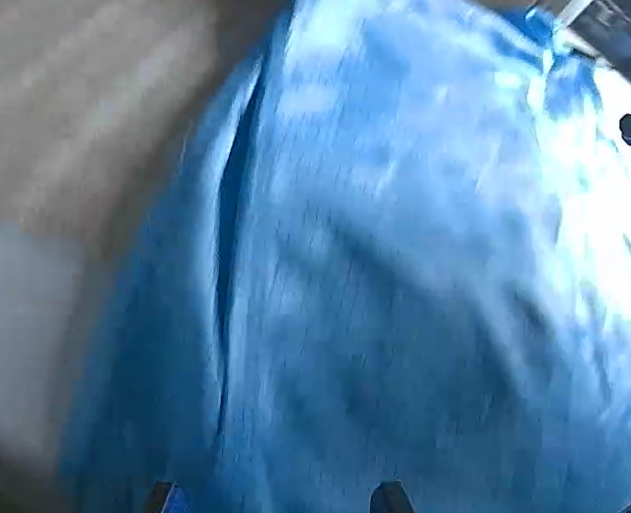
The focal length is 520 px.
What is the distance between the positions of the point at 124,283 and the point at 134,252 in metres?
0.014

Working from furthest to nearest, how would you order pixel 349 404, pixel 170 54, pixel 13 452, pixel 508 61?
1. pixel 508 61
2. pixel 170 54
3. pixel 349 404
4. pixel 13 452

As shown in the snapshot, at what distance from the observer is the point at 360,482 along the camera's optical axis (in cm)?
17.3

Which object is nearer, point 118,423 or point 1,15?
point 118,423

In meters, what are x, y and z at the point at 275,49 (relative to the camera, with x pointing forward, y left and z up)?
(0.279, 0.021, 0.120)

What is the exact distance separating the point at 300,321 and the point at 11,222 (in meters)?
0.122

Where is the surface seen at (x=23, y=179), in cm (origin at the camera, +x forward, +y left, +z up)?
(19.3, 12.1, 3.7)

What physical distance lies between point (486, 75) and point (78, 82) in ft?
1.059

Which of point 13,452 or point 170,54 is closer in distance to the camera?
point 13,452

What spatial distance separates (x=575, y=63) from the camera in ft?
1.643

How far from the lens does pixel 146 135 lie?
233 mm

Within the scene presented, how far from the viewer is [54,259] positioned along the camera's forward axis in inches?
6.98

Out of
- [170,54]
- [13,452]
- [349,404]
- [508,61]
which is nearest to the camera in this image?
[13,452]

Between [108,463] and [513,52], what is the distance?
49.2 centimetres

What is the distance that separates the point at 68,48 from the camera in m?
0.251

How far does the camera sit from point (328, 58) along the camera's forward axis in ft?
1.011

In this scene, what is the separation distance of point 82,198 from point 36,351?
0.070 m

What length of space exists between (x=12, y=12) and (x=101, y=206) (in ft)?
0.562

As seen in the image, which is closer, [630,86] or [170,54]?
[170,54]

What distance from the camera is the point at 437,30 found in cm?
40.9

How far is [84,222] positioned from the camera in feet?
0.629

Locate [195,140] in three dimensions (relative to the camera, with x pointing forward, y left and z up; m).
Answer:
(0.218, 0.051, 0.052)

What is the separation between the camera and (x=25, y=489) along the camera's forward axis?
13.7 cm
